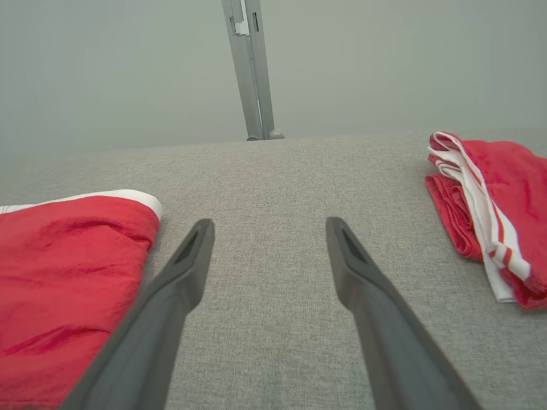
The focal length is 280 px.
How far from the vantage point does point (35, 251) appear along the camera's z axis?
189 mm

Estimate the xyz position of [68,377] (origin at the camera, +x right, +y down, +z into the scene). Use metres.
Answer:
(-0.107, 0.091, 0.138)

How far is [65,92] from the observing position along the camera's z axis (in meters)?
0.658

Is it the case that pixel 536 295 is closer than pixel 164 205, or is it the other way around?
pixel 536 295

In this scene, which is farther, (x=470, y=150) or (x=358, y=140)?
(x=358, y=140)

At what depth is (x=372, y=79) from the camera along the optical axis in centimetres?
58.1

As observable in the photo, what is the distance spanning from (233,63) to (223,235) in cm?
47.6

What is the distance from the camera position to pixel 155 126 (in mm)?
690

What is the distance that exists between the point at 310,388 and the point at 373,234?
0.401 ft

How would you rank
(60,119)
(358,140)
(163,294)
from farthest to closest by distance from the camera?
(60,119) → (358,140) → (163,294)

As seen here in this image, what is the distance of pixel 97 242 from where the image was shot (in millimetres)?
198

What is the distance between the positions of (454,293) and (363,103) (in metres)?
0.514

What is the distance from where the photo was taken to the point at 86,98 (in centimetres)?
66.3

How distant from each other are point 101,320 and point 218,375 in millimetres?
76

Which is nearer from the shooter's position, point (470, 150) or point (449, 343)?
point (449, 343)

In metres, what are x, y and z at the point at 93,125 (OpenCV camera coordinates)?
(-0.470, -0.207, 0.705)

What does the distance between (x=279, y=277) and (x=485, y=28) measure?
2.008 feet

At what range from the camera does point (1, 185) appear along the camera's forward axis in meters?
0.392

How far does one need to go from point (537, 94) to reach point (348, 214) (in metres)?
0.600

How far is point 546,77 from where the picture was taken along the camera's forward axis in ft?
1.768

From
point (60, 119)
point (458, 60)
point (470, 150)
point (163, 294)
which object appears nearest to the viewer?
point (163, 294)

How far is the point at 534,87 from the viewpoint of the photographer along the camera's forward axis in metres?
0.552

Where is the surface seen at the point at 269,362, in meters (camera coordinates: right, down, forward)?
(-0.002, 0.092, 0.163)
